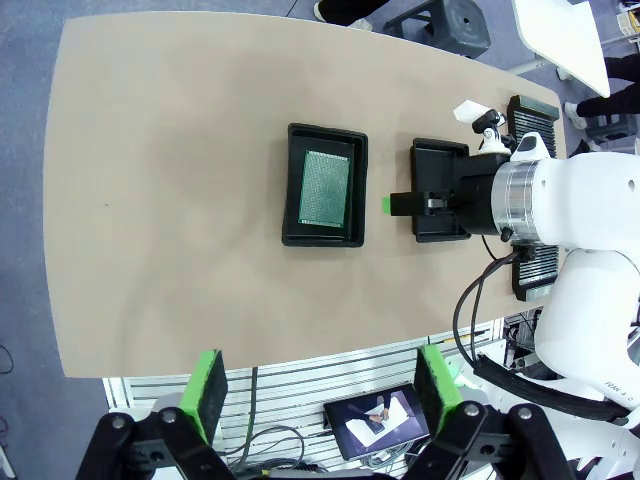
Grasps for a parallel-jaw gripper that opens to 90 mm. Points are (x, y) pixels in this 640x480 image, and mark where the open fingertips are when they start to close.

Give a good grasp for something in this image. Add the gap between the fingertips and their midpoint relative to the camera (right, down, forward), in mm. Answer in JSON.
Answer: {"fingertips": [[341, 191], [370, 197]], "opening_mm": 55, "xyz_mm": [61, -86, 604]}

